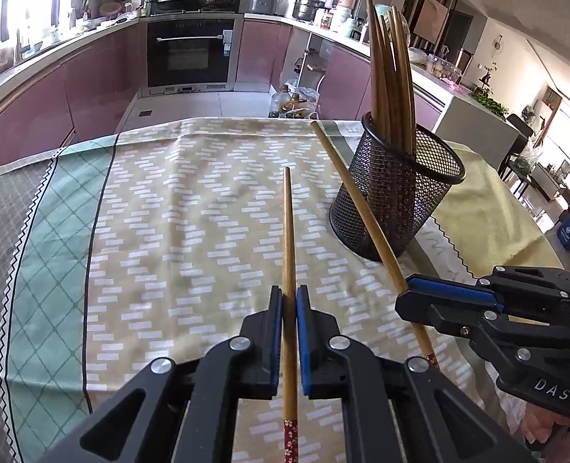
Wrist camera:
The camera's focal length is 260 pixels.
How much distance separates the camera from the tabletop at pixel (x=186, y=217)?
20.0 cm
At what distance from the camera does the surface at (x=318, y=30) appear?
116.4 cm
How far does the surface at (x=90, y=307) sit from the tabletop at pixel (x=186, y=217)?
10.7 cm
